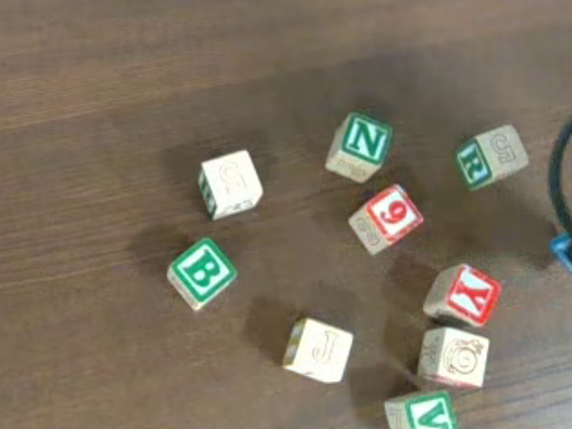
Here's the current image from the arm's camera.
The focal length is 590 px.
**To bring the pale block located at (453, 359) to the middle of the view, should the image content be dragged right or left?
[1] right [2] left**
2

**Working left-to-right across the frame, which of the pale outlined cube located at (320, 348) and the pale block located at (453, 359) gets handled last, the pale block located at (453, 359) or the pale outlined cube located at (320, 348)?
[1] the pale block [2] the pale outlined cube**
1

